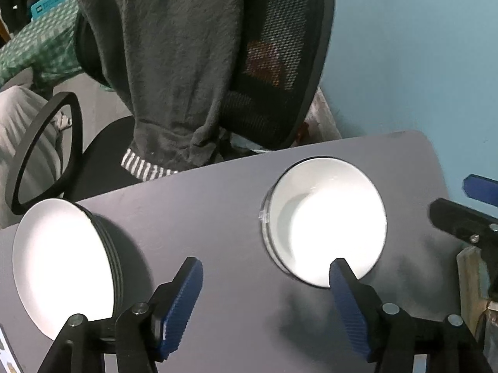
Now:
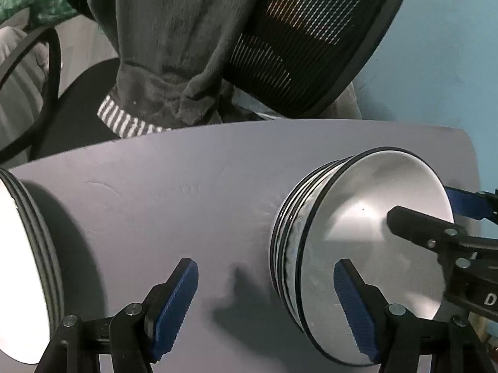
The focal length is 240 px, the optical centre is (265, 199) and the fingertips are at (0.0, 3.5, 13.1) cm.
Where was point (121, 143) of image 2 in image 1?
[144, 186]
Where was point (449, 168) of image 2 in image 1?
[414, 168]
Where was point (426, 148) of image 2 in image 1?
[384, 156]
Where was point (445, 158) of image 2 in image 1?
[408, 160]
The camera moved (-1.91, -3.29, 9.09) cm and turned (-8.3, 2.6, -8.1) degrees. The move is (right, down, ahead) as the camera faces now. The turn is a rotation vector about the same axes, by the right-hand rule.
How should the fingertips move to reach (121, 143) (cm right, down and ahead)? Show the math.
In image 1: (144, 186)
Lens distortion: too large to triangulate
Estimated depth ≈ 15.0 cm
Right of the camera ≈ -10.6 cm
Down from the camera ≈ -4.1 cm
Offset = (right, down, depth) - fingertips = (-10.6, -4.1, 15.0) - (0.0, 3.5, 13.1) = (-10.6, -7.6, 1.9) cm
Would closing now pinch that exact spot? no
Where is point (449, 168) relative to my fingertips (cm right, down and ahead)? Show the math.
In image 1: (414, 168)
Lens distortion: too large to triangulate
Estimated depth ≈ 21.7 cm
Right of the camera ≈ 21.4 cm
Down from the camera ≈ -3.6 cm
Offset = (right, down, depth) - fingertips = (21.4, -3.6, 21.7) - (0.0, 3.5, 13.1) = (21.4, -7.1, 8.6) cm
Would closing now pinch that exact spot? no
